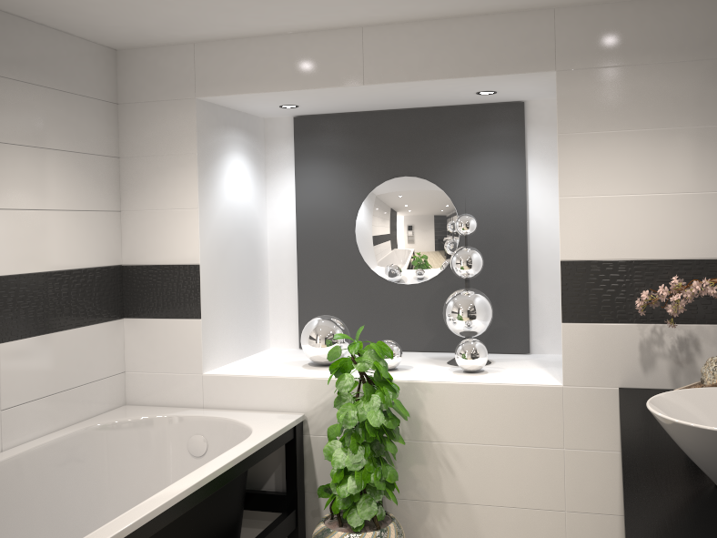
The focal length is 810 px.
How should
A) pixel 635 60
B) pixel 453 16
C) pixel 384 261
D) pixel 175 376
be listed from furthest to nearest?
pixel 384 261 → pixel 175 376 → pixel 453 16 → pixel 635 60

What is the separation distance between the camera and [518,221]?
4422mm

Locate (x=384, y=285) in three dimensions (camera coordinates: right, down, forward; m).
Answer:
(0.15, 0.09, 4.67)

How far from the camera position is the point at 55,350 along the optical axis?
3.74 meters

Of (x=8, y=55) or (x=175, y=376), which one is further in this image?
(x=175, y=376)

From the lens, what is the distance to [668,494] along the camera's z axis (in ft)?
7.08

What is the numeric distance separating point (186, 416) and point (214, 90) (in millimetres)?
1619

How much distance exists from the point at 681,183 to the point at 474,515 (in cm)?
176

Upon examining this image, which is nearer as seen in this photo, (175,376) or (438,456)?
(438,456)

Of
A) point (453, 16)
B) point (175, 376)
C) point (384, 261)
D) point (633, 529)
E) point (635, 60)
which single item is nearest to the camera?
point (633, 529)

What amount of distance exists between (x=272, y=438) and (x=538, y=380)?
1.23 meters

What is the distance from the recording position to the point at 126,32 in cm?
382

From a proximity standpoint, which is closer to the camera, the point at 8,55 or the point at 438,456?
the point at 8,55

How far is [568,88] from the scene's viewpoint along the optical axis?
11.5 feet

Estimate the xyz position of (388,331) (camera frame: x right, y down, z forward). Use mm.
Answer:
(177, 361, 4682)

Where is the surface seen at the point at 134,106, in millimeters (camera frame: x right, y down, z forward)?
(-1163, -840, 4170)

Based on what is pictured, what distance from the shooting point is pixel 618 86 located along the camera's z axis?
3450 mm

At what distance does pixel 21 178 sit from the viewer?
139 inches

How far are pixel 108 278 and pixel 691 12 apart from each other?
3011 mm

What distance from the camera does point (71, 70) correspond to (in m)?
3.83

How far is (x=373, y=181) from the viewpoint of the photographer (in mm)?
4660

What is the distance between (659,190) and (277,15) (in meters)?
1.84

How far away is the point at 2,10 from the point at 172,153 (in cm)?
104
